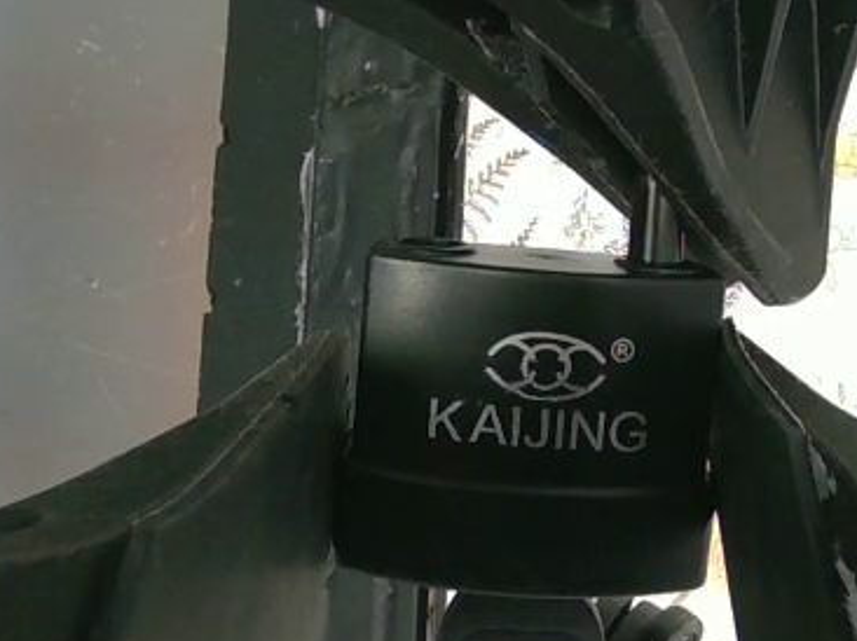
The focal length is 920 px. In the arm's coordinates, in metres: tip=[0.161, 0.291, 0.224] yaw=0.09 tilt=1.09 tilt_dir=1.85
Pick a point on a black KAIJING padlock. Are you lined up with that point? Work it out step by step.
Black KAIJING padlock: at (535, 384)
Going straight down, the gripper lands at: (530, 350)
Offset right in the image ≈ 0.009 m
Offset up in the image ≈ -0.006 m
Image right, in the arm's axes = (cos(yaw), sin(yaw)) = (cos(0.09), sin(0.09)) = (0.996, 0.090)
Image up, in the arm's axes = (-sin(yaw), cos(yaw)) = (-0.090, 0.996)
Move = offset right · image right + offset up · image up = 0.009 · (0.996, 0.090) + (-0.006) · (-0.090, 0.996) = (0.010, -0.005) m
New position = tip + move = (0.161, 0.291) + (0.010, -0.005) = (0.171, 0.286) m
Length of the move = √(0.010² + (-0.005)²) = 0.011 m
Lined up (within 0.02 m)? 0.011 < 0.02, so yes
